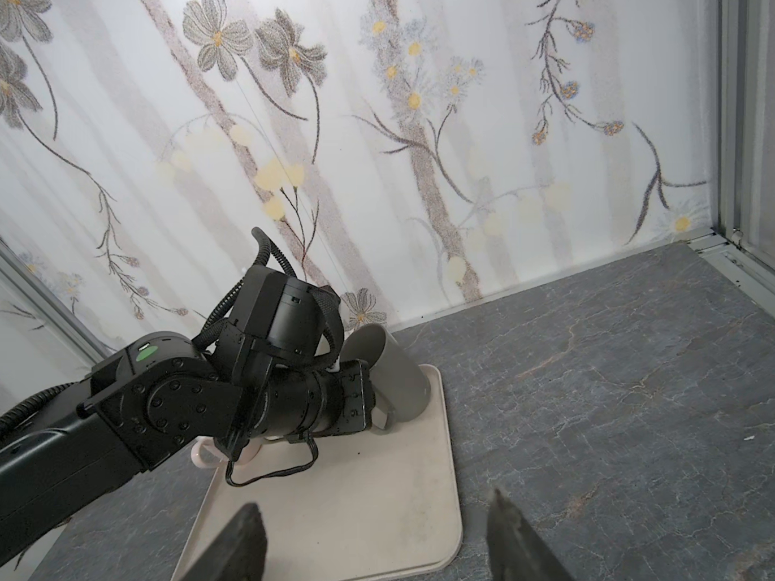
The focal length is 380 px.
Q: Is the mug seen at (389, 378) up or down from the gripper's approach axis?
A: down
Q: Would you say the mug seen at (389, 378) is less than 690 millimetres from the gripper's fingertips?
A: yep
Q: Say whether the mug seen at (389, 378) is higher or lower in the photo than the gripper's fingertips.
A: higher
